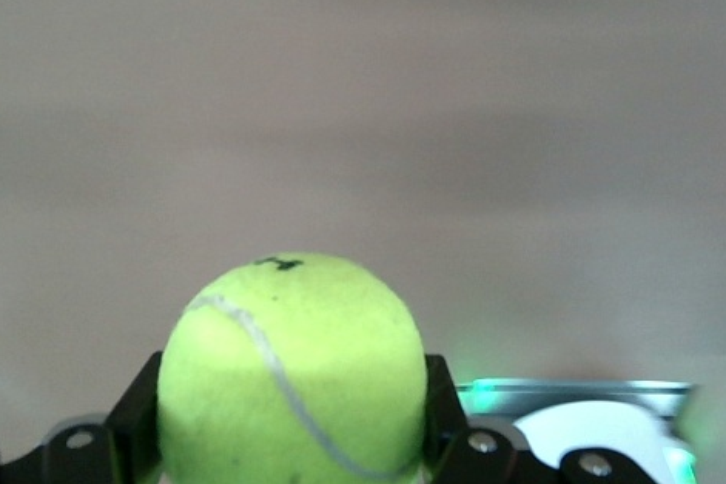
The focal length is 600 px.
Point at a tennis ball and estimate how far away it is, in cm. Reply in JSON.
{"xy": [292, 393], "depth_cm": 11.7}
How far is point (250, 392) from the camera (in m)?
0.12
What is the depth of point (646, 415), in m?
0.46
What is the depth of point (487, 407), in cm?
46.6
